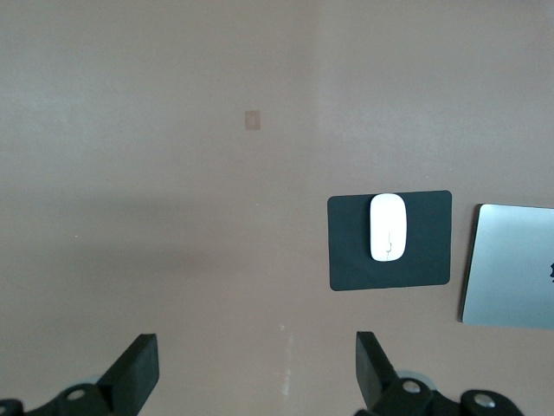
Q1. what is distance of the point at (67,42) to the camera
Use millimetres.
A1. Approx. 507 mm

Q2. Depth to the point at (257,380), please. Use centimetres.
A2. Approx. 59.8 cm

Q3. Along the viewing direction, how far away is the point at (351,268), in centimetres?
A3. Approx. 57.0 cm

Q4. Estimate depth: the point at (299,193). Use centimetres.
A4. Approx. 55.0 cm

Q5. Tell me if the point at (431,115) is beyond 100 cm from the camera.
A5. No

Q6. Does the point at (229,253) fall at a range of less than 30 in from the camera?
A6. Yes

